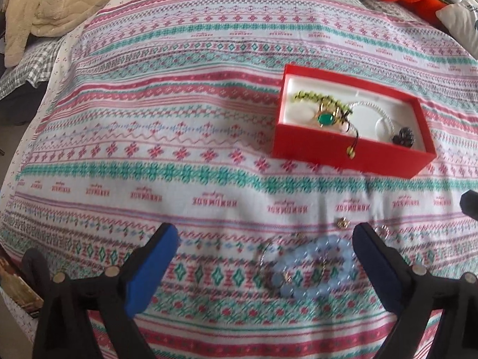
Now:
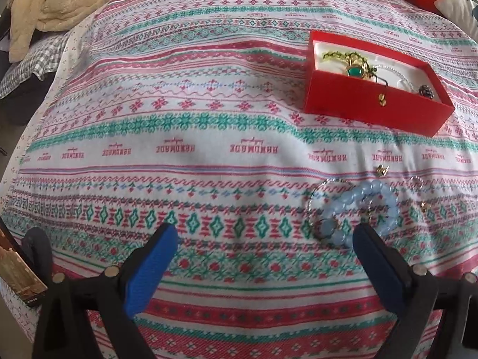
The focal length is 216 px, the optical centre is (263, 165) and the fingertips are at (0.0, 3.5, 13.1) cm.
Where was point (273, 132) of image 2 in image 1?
[233, 187]
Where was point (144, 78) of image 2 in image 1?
[120, 115]
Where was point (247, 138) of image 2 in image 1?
[208, 192]
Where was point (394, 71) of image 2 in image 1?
[375, 108]
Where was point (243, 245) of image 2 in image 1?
[201, 289]
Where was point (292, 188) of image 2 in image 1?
[247, 241]
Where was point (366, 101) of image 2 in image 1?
[336, 150]
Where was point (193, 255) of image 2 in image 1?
[161, 294]
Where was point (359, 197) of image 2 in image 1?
[315, 251]
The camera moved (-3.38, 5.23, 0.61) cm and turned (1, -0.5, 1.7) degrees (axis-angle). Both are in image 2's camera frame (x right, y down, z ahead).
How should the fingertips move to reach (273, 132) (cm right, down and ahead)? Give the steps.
Same point in image 1: (233, 187)
Lens distortion: small
Without the rotation = (233, 187) rotated by (-1, 0.5, -1.7) degrees = (236, 192)
Parallax in y = 192 - 132 = 60 px
Pixels from centre = 192 - 165 = 27 px
Depth = (focal length * move down - pixels from centre * move ahead) / parallax = (216 * 5.23 - 27 * 0.61) / 60 = (1129.68 - 16.47) / 60 = 1113.21 / 60 = 18.6 cm
Right of the camera = (x - centre x) * depth / focal length = (273 - 263) * 18.6 / 216 = 0.9 cm
Down from the camera = (y - centre y) * depth / focal length = (132 - 165) * 18.6 / 216 = -2.8 cm
From the fingertips = (right, down, depth) - fingertips = (0.9, -2.8, 18.6) - (0.0, 3.5, 13.1) = (0.9, -6.3, 5.5) cm
Between the fingers? no
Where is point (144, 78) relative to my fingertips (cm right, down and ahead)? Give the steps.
Same point in image 1: (120, 115)
Lens distortion: too large to triangulate
Depth by eye ≈ 21.8 cm
Right of the camera ≈ -14.4 cm
Down from the camera ≈ -10.6 cm
From the fingertips = (right, down, depth) - fingertips = (-14.4, -10.6, 21.8) - (0.0, 3.5, 13.1) = (-14.4, -14.1, 8.7) cm
Between the fingers? no
